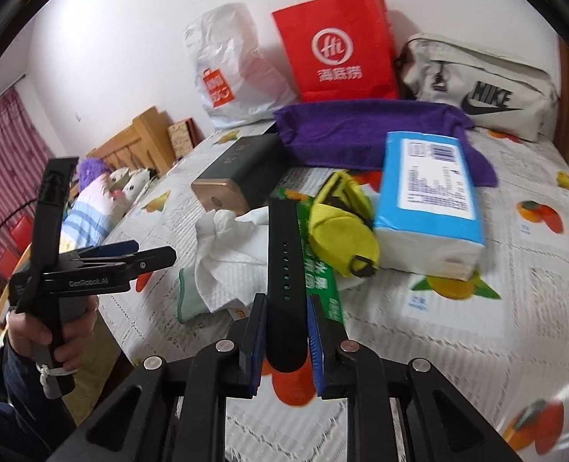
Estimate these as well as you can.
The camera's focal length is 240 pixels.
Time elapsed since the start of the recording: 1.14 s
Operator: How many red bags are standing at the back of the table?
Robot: There is one red bag at the back of the table.
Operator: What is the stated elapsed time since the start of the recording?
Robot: The stated elapsed time is 1.14 s.
Operator: Work out how far the surface at (208, 76) is from the surface at (319, 159). (in mm) Answer in JSON.
Robot: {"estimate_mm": 388}
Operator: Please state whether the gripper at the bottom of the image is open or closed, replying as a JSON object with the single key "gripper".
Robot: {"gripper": "closed"}
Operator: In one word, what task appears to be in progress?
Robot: Picking
Operator: need distance the surface at (294, 166) to the spot near (286, 256)
(in mm) Answer in JSON.
Robot: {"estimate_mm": 244}
